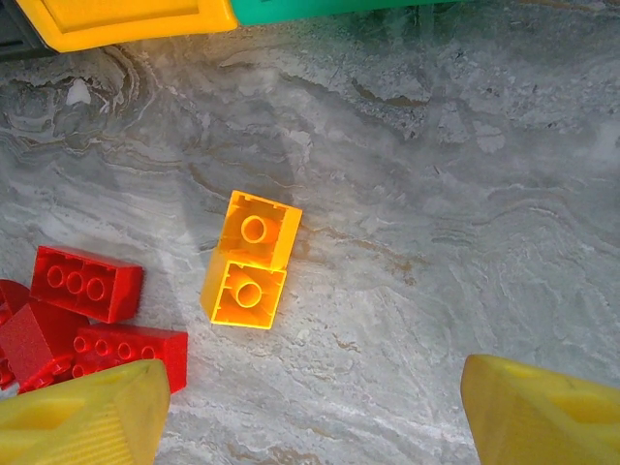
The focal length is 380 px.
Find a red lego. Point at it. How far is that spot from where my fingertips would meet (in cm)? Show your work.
Where the fingertips would meet: at (315, 376), depth ≈ 9.3 cm
Red lego: at (95, 286), depth ≈ 21.6 cm
Forward = object depth - fingertip depth = 21.6 - 9.3 = 12.3 cm
Right of the fingertips ≈ -12.5 cm
Down from the fingertips ≈ -0.5 cm
Distance = sqrt(forward^2 + right^2 + down^2) = sqrt(12.3^2 + (-12.5)^2 + (-0.5)^2) = 17.5 cm
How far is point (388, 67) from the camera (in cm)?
18.8
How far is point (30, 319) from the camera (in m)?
0.215
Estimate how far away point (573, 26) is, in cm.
16.4
